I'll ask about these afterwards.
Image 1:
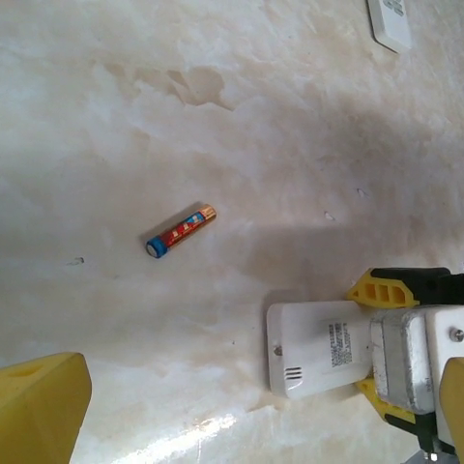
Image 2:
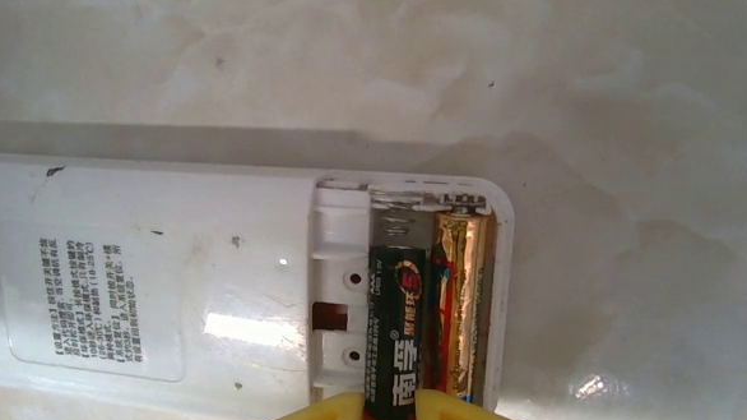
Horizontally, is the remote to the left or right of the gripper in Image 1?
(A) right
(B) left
(A)
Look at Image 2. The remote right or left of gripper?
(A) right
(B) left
(B)
